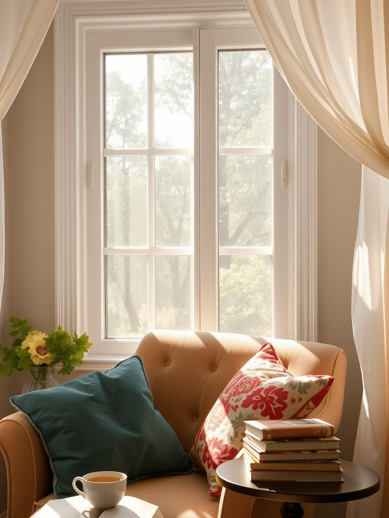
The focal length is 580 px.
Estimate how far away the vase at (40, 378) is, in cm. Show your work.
Edge pixels: (21, 391), (60, 383)
Actual size ≈ 16.3 cm
Apparent size = sqrt((60 - 21)^2 + (391 - 383)^2) = 40 px
Depth = focal length * actual size / apparent size = 580 * 16.3 / 40 = 236.3 cm
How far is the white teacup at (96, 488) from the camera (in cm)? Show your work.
Edge pixels: (72, 485), (126, 485)
Actual size ≈ 12.6 cm
Apparent size = 126 - 72 = 54 px
Depth = focal length * actual size / apparent size = 580 * 12.6 / 54 = 135.3 cm
